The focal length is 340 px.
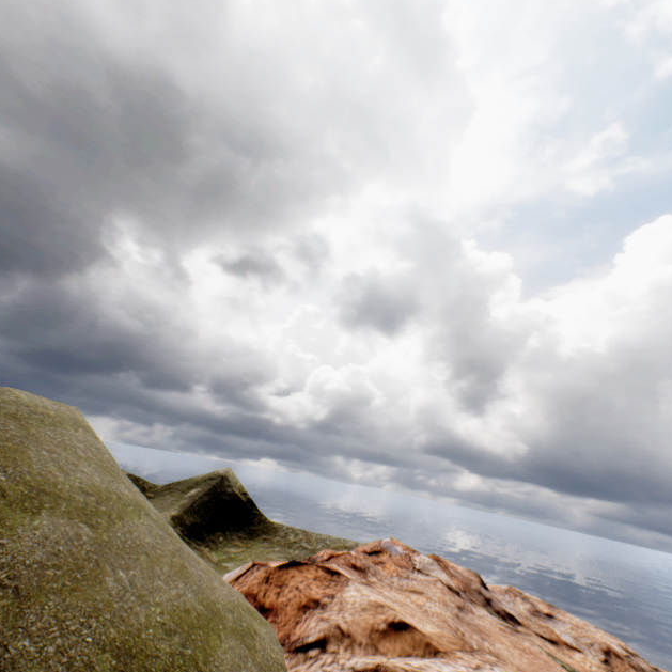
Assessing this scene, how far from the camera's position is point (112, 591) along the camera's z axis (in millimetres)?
6297

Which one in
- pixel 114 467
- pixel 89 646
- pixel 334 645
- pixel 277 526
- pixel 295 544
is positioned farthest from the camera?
pixel 277 526

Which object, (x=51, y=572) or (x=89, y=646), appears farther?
(x=51, y=572)

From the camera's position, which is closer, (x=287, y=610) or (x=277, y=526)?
(x=287, y=610)

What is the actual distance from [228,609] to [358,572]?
8.03 meters

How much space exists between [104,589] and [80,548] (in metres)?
0.91

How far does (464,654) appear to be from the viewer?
10188 mm

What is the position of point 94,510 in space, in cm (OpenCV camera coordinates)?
(-541, 392, 759)

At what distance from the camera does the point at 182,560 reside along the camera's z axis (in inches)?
355

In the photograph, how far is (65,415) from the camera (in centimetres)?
1050

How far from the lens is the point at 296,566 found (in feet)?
44.9

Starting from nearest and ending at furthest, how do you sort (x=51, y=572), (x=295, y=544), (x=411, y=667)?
(x=51, y=572), (x=411, y=667), (x=295, y=544)

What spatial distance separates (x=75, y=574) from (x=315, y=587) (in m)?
9.35

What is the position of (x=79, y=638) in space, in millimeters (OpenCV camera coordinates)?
(-3978, 4704, 5244)

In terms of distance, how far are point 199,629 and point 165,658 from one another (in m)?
1.33

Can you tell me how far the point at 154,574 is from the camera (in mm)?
7497

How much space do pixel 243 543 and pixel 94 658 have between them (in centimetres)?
2149

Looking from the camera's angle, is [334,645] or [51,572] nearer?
[51,572]

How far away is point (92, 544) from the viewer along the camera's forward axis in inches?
267

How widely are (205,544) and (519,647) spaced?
18529 millimetres

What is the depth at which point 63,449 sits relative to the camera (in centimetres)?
871

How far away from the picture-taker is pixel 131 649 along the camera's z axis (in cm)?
575

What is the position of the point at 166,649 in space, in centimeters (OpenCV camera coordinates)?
(-314, 580, 625)
